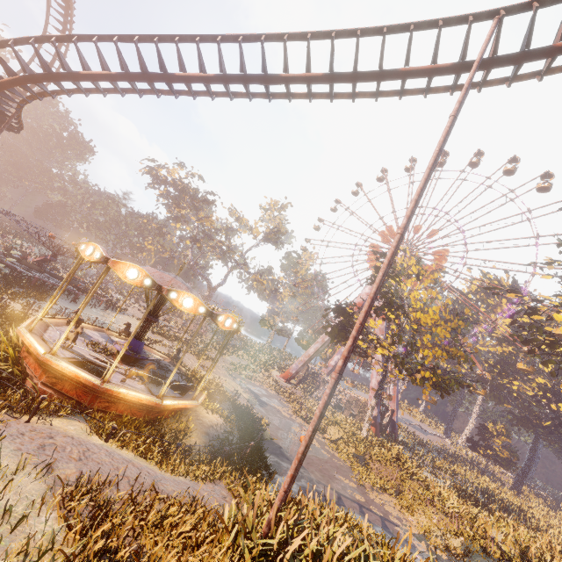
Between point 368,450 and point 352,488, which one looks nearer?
point 352,488

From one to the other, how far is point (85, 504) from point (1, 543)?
1458 millimetres

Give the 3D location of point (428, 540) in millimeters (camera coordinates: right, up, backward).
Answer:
(7475, -13188, -14281)

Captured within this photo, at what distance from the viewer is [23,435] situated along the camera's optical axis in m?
6.45

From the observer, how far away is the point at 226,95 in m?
13.1

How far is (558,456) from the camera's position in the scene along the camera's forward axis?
59.4 metres

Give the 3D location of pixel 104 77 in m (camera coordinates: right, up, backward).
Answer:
(-7.76, 8.92, -12.33)

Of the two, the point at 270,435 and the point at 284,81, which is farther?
the point at 270,435

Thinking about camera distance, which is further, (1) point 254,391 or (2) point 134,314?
(2) point 134,314

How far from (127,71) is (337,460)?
2603 centimetres

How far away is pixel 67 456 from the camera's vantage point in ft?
20.3

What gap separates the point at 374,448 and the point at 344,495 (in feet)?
32.6

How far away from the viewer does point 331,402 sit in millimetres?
40906

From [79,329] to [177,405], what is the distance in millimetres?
4517

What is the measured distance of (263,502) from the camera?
301 inches

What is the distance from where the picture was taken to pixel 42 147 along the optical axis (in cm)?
7294

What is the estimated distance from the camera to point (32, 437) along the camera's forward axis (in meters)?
6.50

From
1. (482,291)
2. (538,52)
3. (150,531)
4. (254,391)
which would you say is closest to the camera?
(150,531)

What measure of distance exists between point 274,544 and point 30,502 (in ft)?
14.1

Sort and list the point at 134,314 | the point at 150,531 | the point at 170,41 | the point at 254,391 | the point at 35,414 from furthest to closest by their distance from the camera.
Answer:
the point at 134,314
the point at 254,391
the point at 170,41
the point at 35,414
the point at 150,531

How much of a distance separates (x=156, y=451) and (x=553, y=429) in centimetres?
5596

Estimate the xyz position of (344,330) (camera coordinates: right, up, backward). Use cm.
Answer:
(617, -481, -2723)

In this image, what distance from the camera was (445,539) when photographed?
46.1 ft
